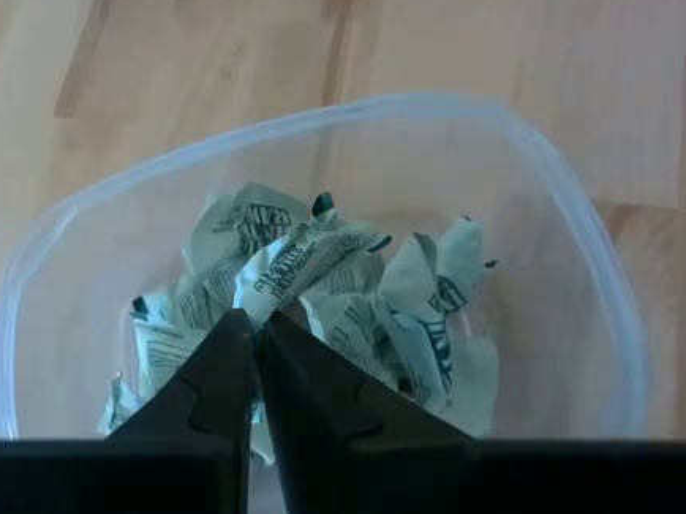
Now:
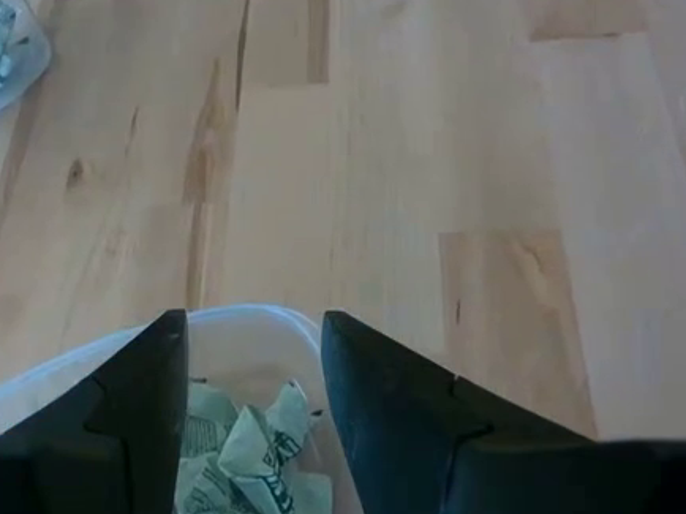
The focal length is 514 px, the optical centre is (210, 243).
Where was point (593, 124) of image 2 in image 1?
out of view
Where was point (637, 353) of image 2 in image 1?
out of view
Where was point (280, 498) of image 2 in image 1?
[441, 354]
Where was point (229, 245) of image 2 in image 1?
[379, 68]
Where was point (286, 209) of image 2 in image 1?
[460, 26]
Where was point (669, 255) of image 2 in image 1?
out of view
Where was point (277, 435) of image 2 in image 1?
[439, 280]
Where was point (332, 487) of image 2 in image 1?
[498, 357]
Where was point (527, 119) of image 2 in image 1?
out of view
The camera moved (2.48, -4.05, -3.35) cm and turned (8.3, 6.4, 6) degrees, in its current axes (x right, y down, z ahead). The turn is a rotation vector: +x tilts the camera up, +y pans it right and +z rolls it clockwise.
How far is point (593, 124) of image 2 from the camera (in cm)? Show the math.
Same point in image 1: out of view, so can't triangulate
Depth: about 20.3 cm
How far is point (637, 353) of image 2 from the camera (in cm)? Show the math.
Same point in image 1: out of view, so can't triangulate
Depth: about 16.9 cm
